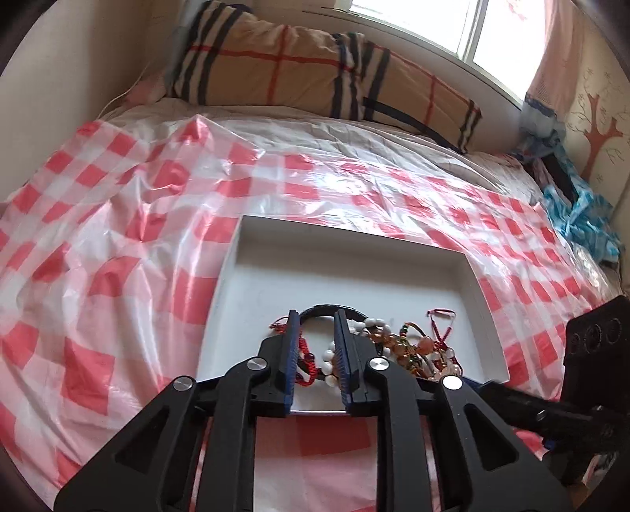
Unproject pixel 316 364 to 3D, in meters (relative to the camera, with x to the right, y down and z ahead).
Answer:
(0.003, 0.090, 0.188)

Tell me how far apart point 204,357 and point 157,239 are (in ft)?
0.583

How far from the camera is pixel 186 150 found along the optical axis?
0.342 metres

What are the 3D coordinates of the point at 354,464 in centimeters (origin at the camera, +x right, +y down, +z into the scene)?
(3.1, 15.7, 13.2)

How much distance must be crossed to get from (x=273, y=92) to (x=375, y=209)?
1.692 feet

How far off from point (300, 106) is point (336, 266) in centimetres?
60.8

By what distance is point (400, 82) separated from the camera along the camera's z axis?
0.655 metres

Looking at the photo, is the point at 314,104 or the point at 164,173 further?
the point at 314,104

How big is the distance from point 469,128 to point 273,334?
1106mm

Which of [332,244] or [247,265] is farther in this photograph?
[332,244]

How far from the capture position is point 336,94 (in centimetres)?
63.7

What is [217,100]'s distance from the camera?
592 millimetres

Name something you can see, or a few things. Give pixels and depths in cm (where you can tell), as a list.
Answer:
- shallow white box [345, 234]: 26.4 cm
- plaid pillow [299, 67]: 57.0 cm
- black band [331, 308]
- checked sheet [118, 236]: 23.2 cm

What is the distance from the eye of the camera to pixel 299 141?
1.790 feet

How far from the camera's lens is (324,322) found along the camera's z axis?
0.218m

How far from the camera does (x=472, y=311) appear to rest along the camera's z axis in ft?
0.825

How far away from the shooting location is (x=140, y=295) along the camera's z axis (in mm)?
175

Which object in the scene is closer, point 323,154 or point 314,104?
point 323,154
